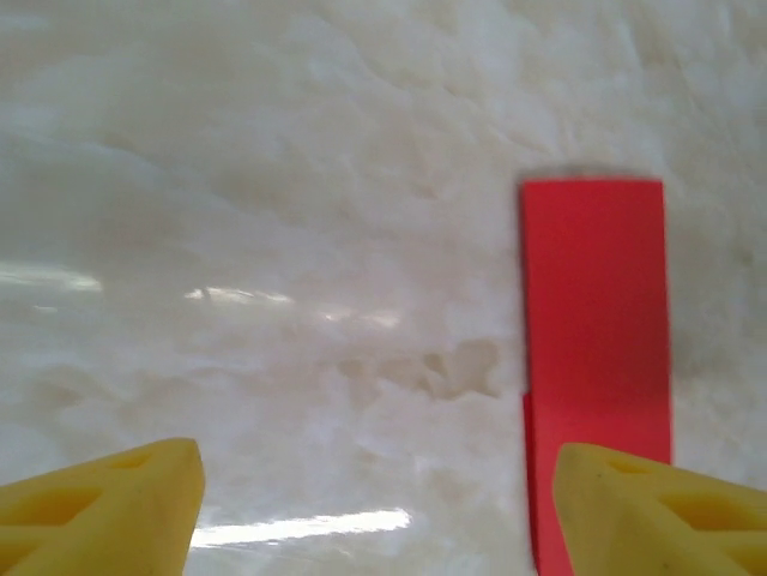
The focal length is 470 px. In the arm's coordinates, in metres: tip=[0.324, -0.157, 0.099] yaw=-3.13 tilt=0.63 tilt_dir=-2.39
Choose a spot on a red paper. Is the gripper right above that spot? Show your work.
Red paper: at (592, 233)
Going straight down, the gripper lands at: (267, 377)
Offset right in the image ~ 0.160 m
Offset up in the image ~ 0.057 m
Image right, in the arm's axes = (cos(yaw), sin(yaw)) = (cos(-3.13), sin(-3.13)) = (-1.000, -0.012)
Image up, in the arm's axes = (-sin(yaw), cos(yaw)) = (0.012, -1.000)
Move = offset right * image right + offset up * image up = 0.160 * (-1.000, -0.012) + 0.057 * (0.012, -1.000) = (-0.159, -0.059) m
Target = tip + move = (0.324, -0.157) + (-0.159, -0.059) = (0.165, -0.216) m
Distance to move = sqrt((-0.159)**2 + (-0.059)**2) = 0.170 m
Lined up (within 0.02 m)? 0.170 >= 0.02, so no
